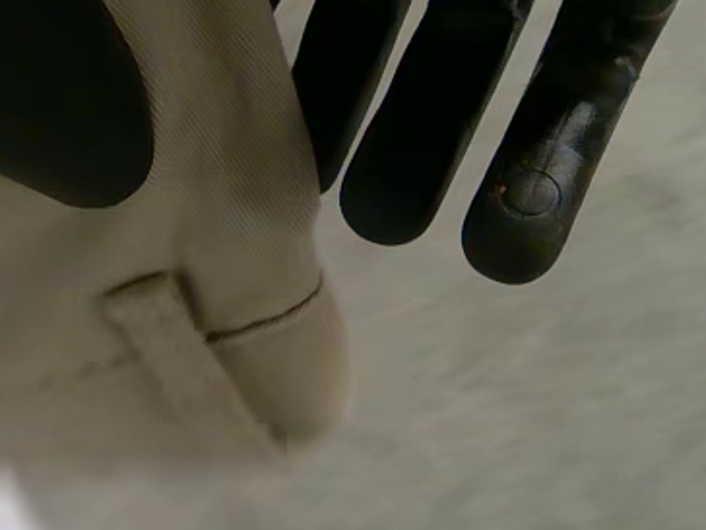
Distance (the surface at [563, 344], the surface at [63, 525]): 434 millimetres.
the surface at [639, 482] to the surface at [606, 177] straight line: 225 millimetres.
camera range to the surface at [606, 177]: 601 millimetres.
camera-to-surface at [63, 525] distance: 626 millimetres.
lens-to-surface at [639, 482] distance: 569 millimetres.
